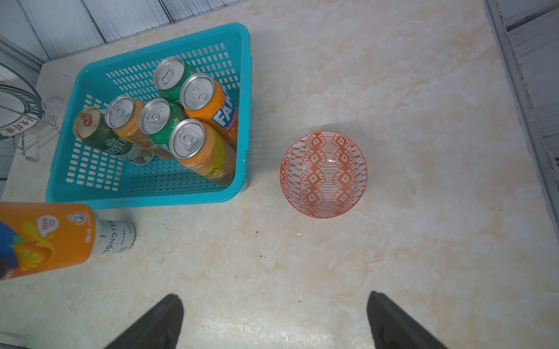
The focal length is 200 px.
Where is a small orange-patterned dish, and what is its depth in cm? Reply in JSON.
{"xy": [323, 171], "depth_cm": 30.7}
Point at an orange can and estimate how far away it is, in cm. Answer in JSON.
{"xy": [206, 102], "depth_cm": 26.2}
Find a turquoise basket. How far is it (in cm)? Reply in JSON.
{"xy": [92, 178], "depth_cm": 36.3}
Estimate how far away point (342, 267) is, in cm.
28.4
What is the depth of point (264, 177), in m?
0.34
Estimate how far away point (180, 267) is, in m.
0.35
